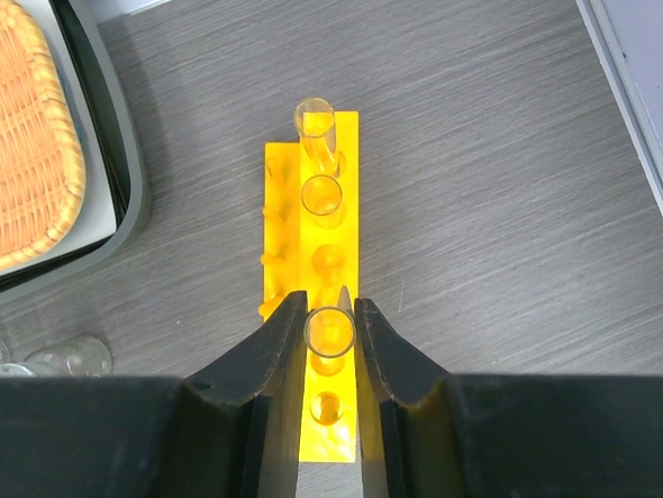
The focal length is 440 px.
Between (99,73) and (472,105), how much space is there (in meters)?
0.308

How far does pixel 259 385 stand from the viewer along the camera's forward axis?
7.5cm

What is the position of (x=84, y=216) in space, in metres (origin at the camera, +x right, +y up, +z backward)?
(-0.192, 0.025, -0.344)

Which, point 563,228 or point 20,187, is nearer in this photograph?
point 20,187

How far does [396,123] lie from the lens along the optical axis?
0.381 metres

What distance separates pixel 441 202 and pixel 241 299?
0.190 meters

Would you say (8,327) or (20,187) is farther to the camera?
(8,327)

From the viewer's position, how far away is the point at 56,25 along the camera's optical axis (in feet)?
1.090

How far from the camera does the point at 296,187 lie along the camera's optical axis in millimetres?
364

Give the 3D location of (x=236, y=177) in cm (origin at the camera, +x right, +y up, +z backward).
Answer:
(-8.2, 6.2, -38.2)

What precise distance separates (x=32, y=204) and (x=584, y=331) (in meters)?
0.445

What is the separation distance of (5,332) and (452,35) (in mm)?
466

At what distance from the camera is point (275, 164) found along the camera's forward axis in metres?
0.368

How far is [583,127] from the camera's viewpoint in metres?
0.378

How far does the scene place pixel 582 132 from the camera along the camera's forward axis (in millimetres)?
378

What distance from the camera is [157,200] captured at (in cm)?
38.2

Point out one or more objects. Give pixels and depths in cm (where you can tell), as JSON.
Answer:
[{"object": "thin glass tube", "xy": [329, 333]}, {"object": "yellow rack", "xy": [347, 211], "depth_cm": 28.6}]

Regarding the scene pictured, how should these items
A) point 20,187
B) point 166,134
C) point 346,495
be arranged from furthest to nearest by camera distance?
point 166,134 > point 346,495 > point 20,187
